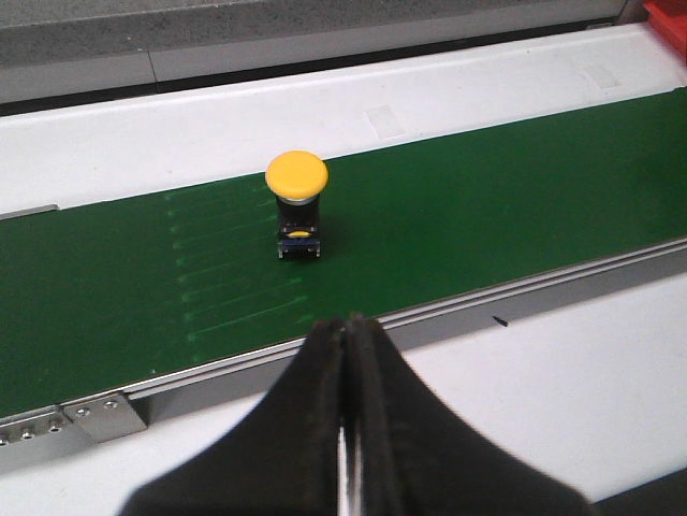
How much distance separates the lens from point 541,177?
432 mm

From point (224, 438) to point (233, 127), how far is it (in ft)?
1.660

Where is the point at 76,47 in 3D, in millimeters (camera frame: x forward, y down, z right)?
(502, -176, -253)

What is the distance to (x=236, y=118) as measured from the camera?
0.556 meters

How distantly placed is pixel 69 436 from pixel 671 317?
18.58 inches

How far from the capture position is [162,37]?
1.696 feet

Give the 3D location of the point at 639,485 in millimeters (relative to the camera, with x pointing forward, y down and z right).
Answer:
(367, 174, 204)

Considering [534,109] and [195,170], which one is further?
[534,109]

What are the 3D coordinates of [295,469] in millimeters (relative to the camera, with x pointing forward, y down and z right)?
(64, 28, -6)

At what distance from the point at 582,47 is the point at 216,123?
46.0 centimetres

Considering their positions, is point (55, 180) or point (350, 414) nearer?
point (350, 414)

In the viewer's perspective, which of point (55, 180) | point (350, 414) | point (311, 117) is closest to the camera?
point (350, 414)

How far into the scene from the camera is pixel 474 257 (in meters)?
0.382

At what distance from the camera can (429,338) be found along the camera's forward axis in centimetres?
42.1

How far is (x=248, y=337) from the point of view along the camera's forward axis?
0.337 m

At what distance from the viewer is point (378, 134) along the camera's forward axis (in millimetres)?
554

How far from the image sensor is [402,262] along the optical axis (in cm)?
37.6

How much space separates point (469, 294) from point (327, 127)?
0.874ft

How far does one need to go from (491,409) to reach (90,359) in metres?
0.275

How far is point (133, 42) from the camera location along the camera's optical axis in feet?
1.687

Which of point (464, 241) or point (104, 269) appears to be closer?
point (104, 269)

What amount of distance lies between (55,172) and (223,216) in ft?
0.705

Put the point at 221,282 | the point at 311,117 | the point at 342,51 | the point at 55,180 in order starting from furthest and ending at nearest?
1. the point at 342,51
2. the point at 311,117
3. the point at 55,180
4. the point at 221,282
